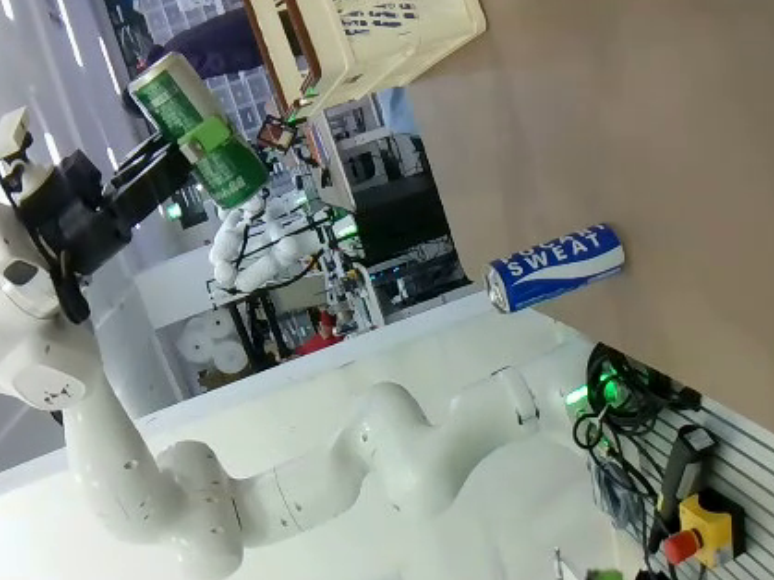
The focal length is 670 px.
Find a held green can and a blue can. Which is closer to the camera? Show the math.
Held green can: pixel (198, 128), depth ≈ 48.6 cm
Blue can: pixel (555, 268), depth ≈ 59.9 cm
Comparison: 48.6 < 59.9
Closer: held green can
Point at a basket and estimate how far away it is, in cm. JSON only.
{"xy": [374, 10], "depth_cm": 63.8}
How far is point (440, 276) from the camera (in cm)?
379.8
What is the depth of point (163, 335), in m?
5.708
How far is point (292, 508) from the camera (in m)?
0.962
